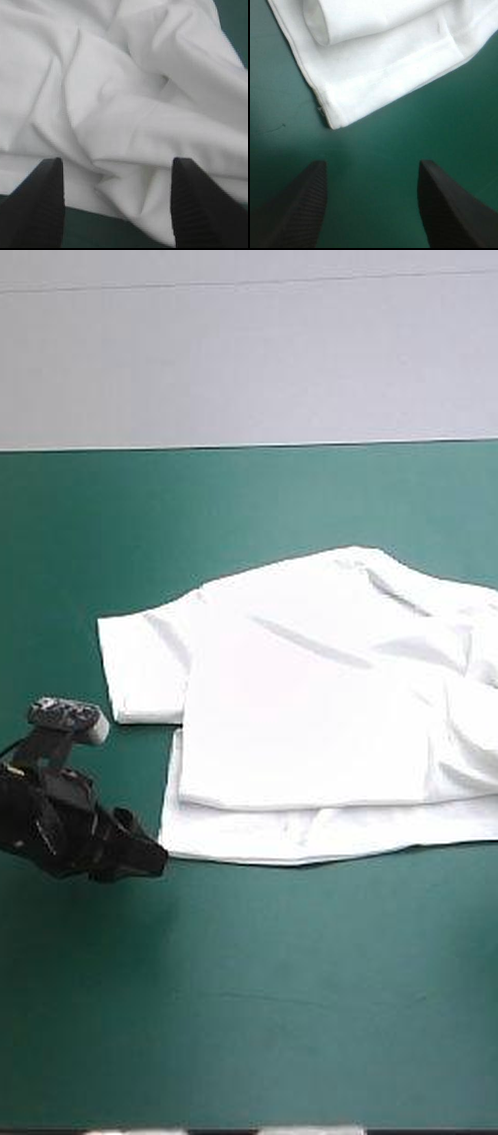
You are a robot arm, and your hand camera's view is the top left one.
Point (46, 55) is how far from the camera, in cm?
37.8 centimeters
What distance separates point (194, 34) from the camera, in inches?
13.9 inches
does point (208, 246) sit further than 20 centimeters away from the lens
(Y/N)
N
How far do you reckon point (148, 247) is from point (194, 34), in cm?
19.7 centimeters
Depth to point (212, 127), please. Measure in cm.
30.5 centimeters
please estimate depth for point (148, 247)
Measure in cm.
34.6 centimeters
